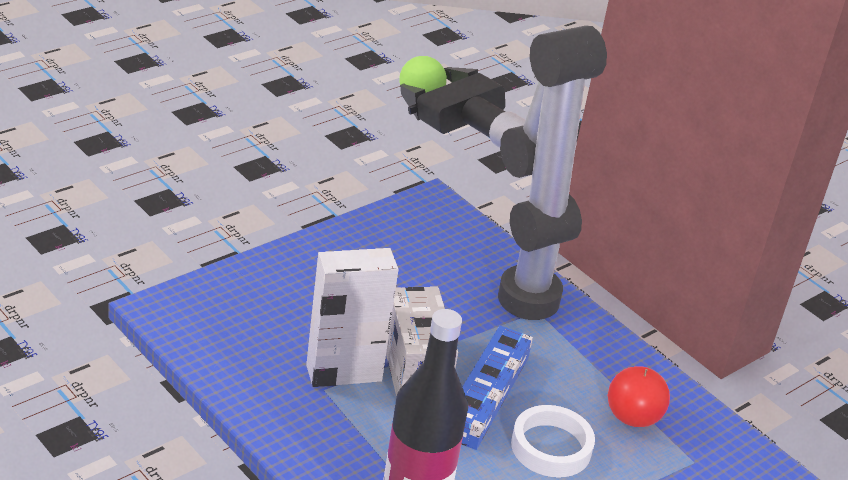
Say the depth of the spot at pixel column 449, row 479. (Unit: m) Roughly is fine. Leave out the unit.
1.6

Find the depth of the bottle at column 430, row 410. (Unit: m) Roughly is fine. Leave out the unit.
1.6

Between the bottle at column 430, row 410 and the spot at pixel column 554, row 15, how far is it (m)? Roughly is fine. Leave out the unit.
3.1

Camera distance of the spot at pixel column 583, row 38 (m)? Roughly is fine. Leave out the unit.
1.8

